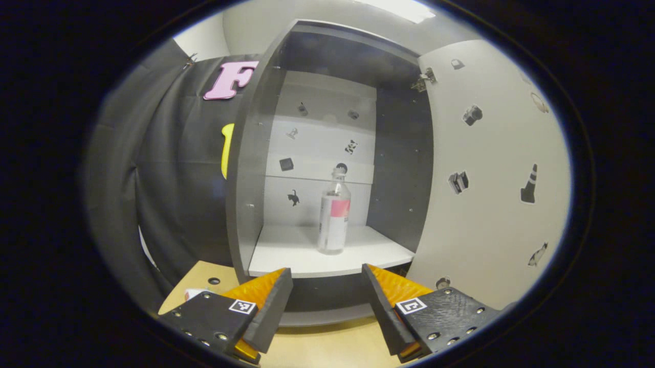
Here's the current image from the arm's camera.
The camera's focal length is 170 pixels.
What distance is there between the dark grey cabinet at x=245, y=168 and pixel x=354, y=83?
60.9 cm

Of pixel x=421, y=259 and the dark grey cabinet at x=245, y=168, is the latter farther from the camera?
no

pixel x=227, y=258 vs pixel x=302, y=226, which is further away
pixel x=227, y=258

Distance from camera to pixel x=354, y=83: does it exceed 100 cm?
no

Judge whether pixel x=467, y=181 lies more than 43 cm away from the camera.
no

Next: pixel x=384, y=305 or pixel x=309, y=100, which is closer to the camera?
pixel x=384, y=305

